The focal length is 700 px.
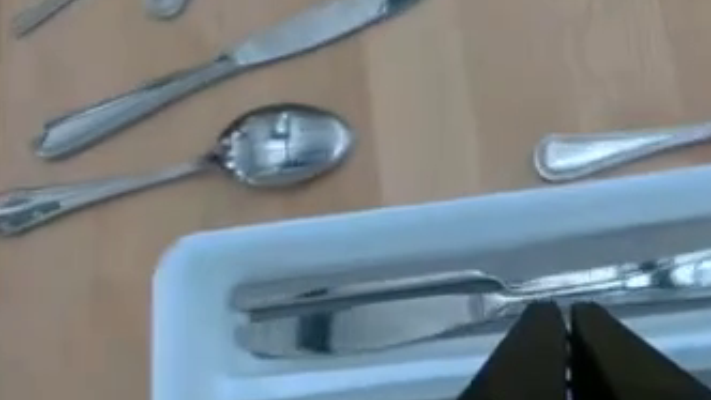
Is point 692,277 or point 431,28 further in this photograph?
point 431,28

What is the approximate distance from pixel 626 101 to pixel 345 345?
0.163 m

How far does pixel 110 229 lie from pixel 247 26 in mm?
116

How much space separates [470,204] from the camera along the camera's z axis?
260 mm

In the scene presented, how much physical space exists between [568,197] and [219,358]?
0.522 feet

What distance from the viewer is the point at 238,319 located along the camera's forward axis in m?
0.312

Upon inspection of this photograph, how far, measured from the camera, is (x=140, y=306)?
1.100 ft

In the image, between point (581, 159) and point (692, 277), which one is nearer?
point (692, 277)

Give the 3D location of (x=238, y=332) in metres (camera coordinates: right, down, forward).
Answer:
(-0.048, 0.057, 0.311)

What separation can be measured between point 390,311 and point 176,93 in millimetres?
151

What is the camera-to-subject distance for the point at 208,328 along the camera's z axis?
0.985ft

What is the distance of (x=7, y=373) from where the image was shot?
0.346m

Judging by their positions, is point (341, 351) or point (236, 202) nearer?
point (341, 351)

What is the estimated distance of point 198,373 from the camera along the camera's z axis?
294 mm

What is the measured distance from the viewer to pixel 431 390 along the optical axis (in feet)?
0.921

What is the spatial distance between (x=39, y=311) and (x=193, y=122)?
0.111 metres

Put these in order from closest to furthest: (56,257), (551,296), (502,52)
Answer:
1. (551,296)
2. (502,52)
3. (56,257)

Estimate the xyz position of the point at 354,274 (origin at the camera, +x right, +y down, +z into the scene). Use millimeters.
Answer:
(1, 32, 302)

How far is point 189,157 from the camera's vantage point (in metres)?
0.347

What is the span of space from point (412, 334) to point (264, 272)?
0.221 ft

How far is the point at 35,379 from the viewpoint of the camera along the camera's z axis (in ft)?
1.120

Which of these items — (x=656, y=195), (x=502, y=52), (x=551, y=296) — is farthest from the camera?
(x=502, y=52)

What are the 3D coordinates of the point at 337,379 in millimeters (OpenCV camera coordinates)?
(-6, 72, 282)
